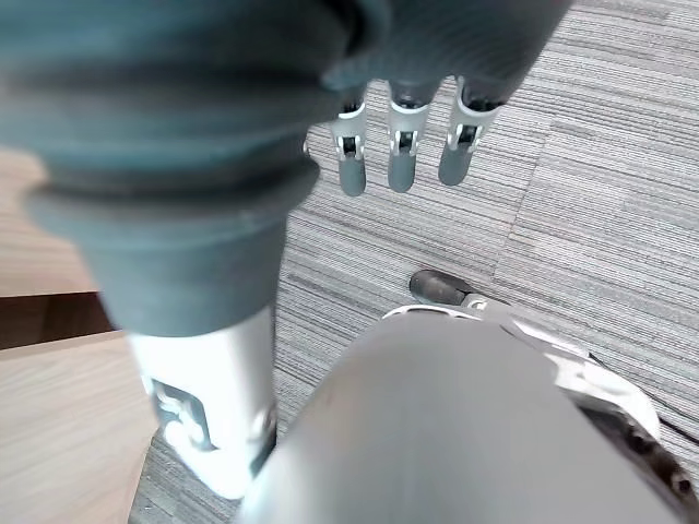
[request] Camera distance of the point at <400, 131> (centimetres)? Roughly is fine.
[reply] 16 centimetres
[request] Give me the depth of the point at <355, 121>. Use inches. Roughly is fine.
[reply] 6 inches
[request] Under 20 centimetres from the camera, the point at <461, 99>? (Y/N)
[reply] Y
